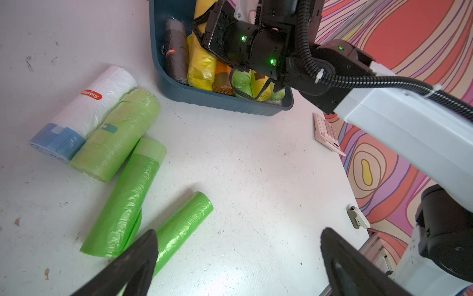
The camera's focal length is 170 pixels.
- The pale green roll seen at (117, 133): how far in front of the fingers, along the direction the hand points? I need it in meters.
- Approximately 0.144 m.
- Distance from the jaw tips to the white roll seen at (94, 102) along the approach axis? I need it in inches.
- Approx. 6.5 in.
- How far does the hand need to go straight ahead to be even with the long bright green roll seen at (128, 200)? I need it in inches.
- Looks like 3.9 in.
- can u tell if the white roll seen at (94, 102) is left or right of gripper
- Left.
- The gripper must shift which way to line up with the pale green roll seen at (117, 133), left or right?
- Left!
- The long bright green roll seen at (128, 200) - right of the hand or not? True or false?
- False
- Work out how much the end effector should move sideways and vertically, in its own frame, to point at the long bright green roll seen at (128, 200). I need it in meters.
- Move the gripper 0.141 m to the left and 0.068 m down.
